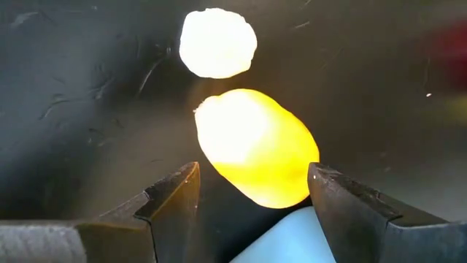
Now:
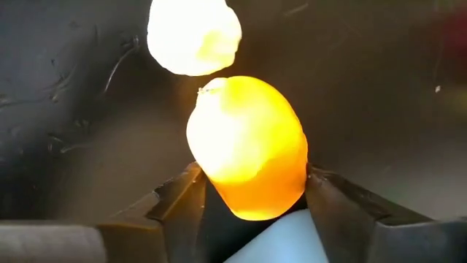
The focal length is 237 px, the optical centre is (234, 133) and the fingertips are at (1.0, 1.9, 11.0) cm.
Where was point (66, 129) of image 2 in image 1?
[104, 125]
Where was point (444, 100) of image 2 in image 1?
[437, 107]
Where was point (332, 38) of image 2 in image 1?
[333, 49]
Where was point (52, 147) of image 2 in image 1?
[91, 141]
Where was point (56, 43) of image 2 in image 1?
[104, 51]
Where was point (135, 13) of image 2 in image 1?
[170, 24]
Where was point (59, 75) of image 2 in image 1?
[104, 77]
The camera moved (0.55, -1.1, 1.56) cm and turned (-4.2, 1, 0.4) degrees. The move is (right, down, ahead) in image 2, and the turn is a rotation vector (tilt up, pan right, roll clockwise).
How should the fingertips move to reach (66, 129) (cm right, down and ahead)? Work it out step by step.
In image 1: (104, 125)
Lens distortion: small
Corrected for the turn = (104, 125) rotated by (4.2, -1, -0.4) degrees = (98, 108)
Disparity in x = 98 - 66 = 32 px
Pixels from centre = 98 - 234 = -136 px
Depth = (focal length * move right - pixels from centre * move ahead) / disparity = (237 * 0.55 - (-136) * 1.56) / 32 = (130.35 - (-212.16)) / 32 = 342.51 / 32 = 10.7 cm
Right of the camera = (x - centre x) * depth / focal length = (66 - 234) * 10.7 / 237 = -7.6 cm
Down from the camera = (y - centre y) * depth / focal length = (129 - 133) * 10.7 / 237 = -0.2 cm
Offset = (right, down, depth) - fingertips = (-7.6, -0.2, 10.7) - (1.0, 1.9, 11.0) = (-8.6, -2.1, -0.3) cm
Between the fingers? no
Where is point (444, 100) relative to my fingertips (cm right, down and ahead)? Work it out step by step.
In image 1: (437, 107)
Lens distortion: small
Corrected for the turn = (437, 107) rotated by (4.2, -1, -0.4) degrees = (432, 88)
Disparity in x = 432 - 444 = -12 px
Pixels from centre = 432 - 234 = 198 px
Depth = (focal length * move right - pixels from centre * move ahead) / disparity = (237 * 0.55 - 198 * 1.56) / (-12) = (130.35 - 308.88) / (-12) = -178.53 / (-12) = 14.9 cm
Right of the camera ~ 13.4 cm
Down from the camera ~ -2.1 cm
Offset = (right, down, depth) - fingertips = (13.4, -2.1, 14.9) - (1.0, 1.9, 11.0) = (12.4, -4.0, 3.9) cm
Between the fingers? no
